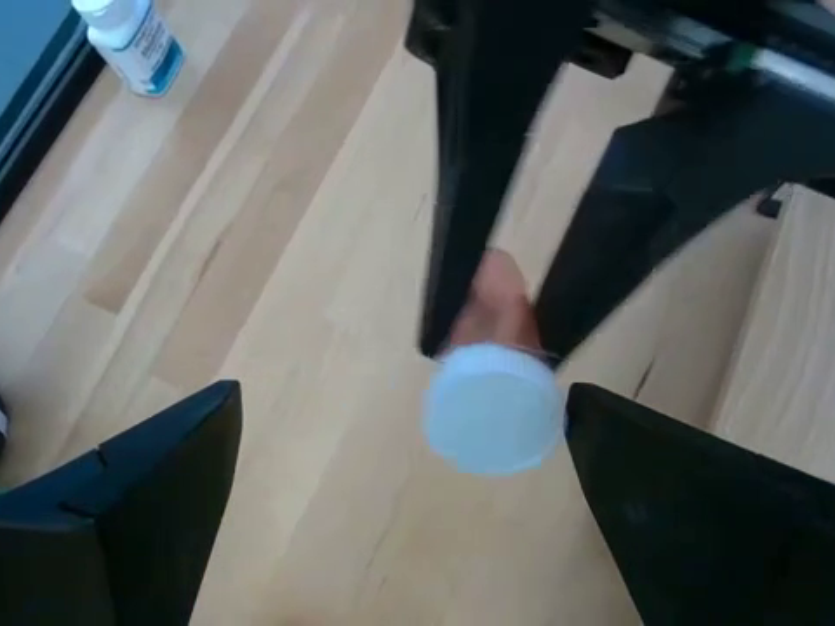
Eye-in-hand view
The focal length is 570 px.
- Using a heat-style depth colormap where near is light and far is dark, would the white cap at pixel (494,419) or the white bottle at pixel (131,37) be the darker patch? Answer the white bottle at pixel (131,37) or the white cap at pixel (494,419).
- The white bottle
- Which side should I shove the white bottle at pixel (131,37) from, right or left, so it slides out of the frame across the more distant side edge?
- Left
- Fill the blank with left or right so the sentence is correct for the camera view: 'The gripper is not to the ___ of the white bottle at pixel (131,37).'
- Left
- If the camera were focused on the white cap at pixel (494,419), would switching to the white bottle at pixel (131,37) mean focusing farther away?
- Yes
